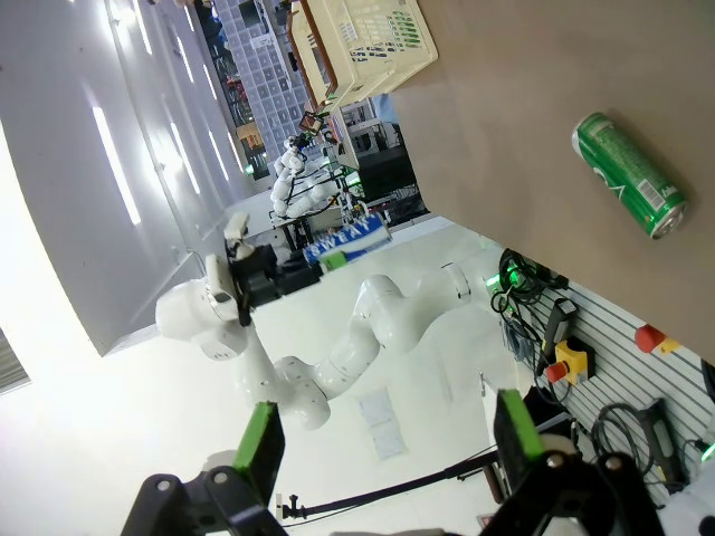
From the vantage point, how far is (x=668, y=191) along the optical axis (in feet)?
0.895

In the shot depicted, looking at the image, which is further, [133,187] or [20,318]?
[133,187]

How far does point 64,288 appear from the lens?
178.6cm

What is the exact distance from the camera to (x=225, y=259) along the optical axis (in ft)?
1.987

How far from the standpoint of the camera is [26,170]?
1625 millimetres

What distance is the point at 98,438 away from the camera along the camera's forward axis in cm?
205.7

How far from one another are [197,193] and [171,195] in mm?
851

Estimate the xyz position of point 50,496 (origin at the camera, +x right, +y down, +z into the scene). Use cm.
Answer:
(-237.9, 169.1, 213.6)

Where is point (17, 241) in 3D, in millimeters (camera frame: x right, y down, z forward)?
(-1857, -201, 1638)

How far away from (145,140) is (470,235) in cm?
327.2

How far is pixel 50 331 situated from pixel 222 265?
199.3cm

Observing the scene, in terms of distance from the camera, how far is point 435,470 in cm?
256.1

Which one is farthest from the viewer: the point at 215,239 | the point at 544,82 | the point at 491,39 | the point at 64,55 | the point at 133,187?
the point at 215,239

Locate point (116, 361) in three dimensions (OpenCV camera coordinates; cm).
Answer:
(-133.9, 46.0, 194.1)

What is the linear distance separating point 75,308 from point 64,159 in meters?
1.017

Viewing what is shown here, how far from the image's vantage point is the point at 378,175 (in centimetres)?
325.4

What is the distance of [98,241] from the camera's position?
7.534 ft

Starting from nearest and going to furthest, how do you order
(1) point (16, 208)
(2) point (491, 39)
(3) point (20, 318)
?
(2) point (491, 39), (1) point (16, 208), (3) point (20, 318)

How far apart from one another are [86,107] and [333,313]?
98.61 inches

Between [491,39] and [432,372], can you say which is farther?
[432,372]

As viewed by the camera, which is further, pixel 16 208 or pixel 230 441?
pixel 230 441

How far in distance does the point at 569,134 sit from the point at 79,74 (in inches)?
135.39

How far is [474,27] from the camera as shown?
0.502m
